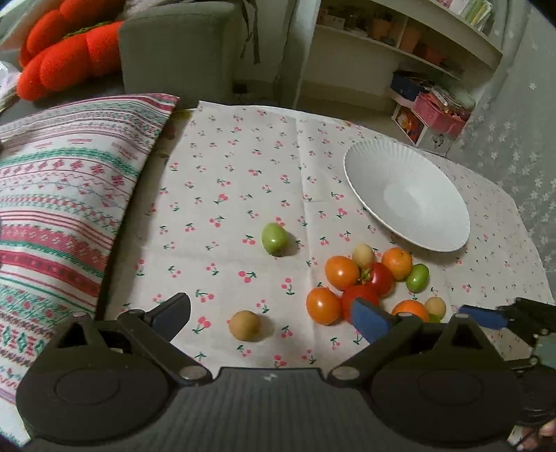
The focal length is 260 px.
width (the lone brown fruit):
1.1 inches
